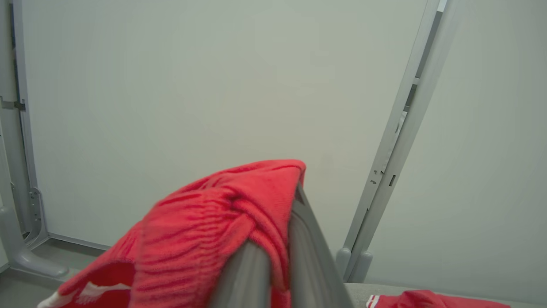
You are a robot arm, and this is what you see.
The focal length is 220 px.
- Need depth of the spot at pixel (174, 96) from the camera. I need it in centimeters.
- 54 cm.
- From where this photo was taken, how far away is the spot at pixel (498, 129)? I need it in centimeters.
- 56 cm.
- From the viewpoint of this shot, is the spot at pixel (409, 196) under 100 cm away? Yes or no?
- Yes.
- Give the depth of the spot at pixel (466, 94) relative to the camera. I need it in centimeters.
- 53 cm.
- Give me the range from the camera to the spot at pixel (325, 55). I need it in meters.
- 0.51 m.
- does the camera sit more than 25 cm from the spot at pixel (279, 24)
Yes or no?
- Yes.
